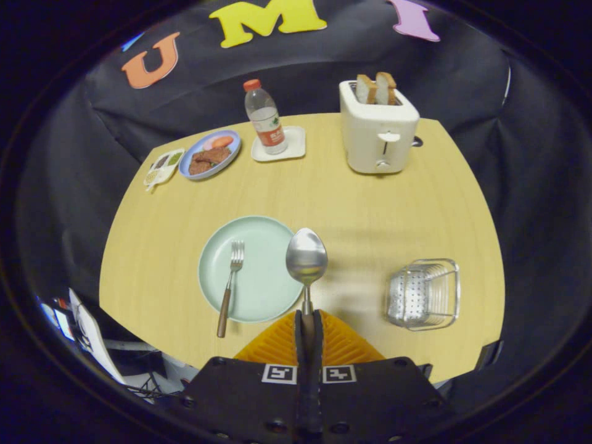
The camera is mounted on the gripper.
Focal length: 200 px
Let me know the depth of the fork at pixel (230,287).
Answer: 11.9 inches from the camera.
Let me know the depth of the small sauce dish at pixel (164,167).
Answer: 20.9 inches from the camera.
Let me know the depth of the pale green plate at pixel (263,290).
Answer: 12.4 inches from the camera.
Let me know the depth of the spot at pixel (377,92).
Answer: 10.4 inches from the camera.
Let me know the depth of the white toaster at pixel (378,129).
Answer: 10.5 inches from the camera.
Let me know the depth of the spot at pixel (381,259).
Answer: 12.1 inches from the camera.
